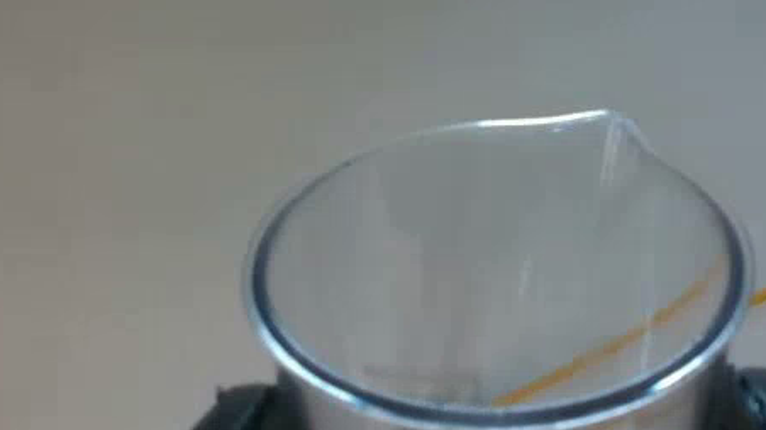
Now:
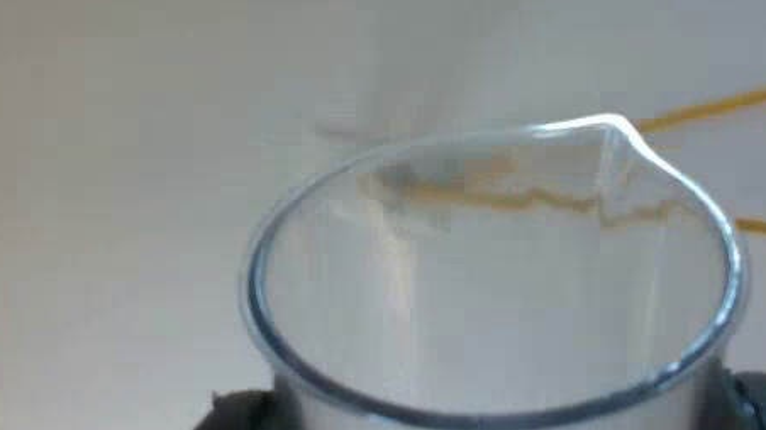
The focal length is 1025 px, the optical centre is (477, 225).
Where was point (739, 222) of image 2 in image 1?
hidden
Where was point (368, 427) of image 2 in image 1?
moved
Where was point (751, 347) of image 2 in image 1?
out of view
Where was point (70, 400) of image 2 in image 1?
out of view
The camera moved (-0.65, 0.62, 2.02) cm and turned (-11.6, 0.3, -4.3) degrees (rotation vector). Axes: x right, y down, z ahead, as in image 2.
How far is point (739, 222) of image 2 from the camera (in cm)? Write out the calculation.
Match in image 1: hidden, so can't triangulate
Depth ≈ 91.4 cm
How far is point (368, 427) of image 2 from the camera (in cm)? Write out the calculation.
Match in image 1: it moved, so can't triangulate
Depth ≈ 9.2 cm
